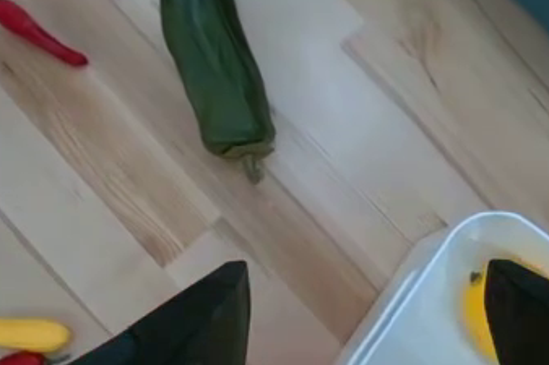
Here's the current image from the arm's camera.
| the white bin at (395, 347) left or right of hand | right |
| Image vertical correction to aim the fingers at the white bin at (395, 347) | down |
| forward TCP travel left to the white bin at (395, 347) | 142 mm |
